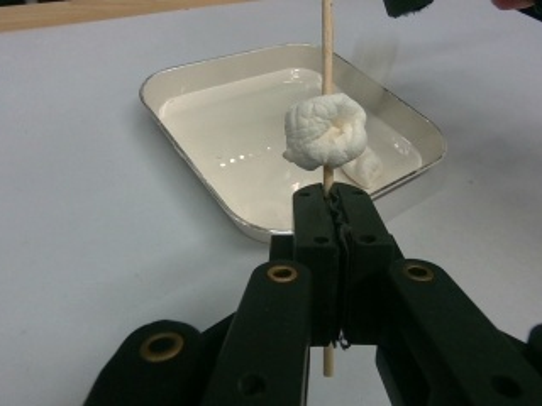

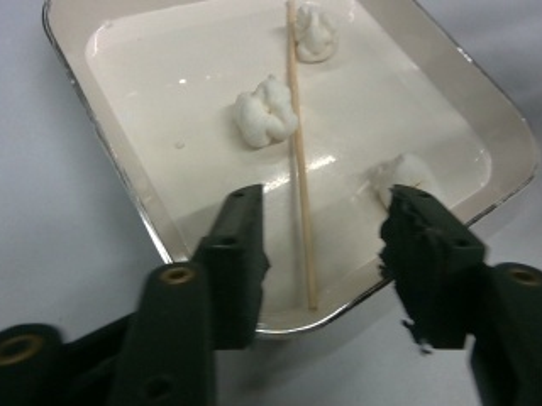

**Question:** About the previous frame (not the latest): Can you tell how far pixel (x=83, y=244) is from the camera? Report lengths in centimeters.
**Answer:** 17 cm

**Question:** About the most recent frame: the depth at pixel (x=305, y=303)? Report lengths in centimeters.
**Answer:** 11 cm

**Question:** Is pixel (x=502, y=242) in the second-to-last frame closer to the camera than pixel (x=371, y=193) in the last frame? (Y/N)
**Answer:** N

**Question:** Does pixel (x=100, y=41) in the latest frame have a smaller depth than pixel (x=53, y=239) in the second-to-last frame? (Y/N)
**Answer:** Y

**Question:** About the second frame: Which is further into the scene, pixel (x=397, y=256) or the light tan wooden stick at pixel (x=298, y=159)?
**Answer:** The light tan wooden stick at pixel (x=298, y=159)

